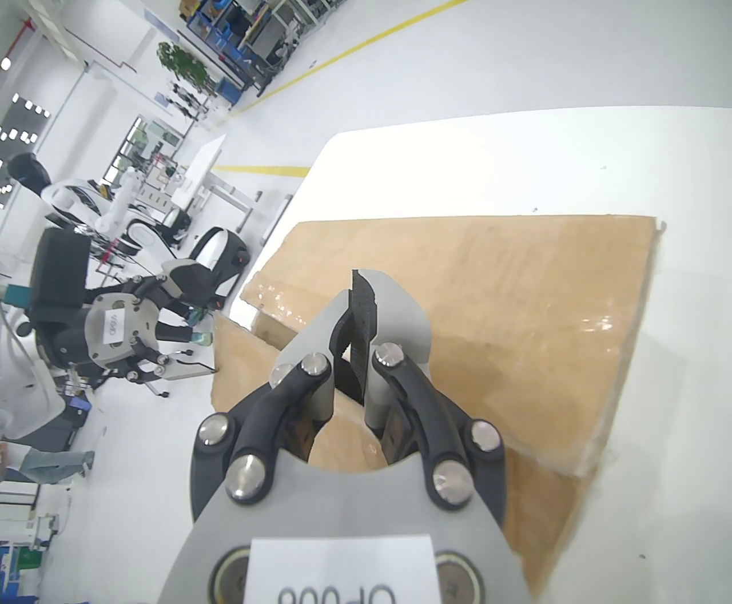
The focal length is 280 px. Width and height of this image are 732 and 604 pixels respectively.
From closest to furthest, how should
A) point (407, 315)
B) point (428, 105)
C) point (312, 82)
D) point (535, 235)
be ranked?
point (407, 315)
point (535, 235)
point (428, 105)
point (312, 82)

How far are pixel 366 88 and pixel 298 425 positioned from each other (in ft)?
8.528

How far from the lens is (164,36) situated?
178.53 inches

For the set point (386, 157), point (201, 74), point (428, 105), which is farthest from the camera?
point (201, 74)

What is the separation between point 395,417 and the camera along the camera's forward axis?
8.1 centimetres

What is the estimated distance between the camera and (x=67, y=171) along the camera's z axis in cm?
467.9

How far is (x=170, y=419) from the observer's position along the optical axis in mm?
2140

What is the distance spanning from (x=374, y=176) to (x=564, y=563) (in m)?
0.586

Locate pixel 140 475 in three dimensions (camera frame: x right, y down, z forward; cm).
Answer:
(-173.2, 149.5, 210.3)

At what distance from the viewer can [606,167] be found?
27.0 centimetres

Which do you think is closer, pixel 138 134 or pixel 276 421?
pixel 276 421

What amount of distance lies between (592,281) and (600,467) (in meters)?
0.188

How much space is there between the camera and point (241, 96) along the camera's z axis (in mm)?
5118

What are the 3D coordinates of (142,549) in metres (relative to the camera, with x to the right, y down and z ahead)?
(-1.448, 1.775, 1.693)

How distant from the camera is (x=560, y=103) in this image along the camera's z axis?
3.266ft

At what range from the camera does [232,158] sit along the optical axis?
157.03 inches

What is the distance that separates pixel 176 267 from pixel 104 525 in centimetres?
343.1

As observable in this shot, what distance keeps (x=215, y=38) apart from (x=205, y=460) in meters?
6.156

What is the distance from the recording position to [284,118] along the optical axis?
10.399 ft

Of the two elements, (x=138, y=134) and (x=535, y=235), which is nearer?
(x=535, y=235)

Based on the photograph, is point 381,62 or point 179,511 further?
point 381,62

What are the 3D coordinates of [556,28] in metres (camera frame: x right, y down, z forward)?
(0.933, -1.209, 1.124)

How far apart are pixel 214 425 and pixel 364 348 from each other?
0.055m
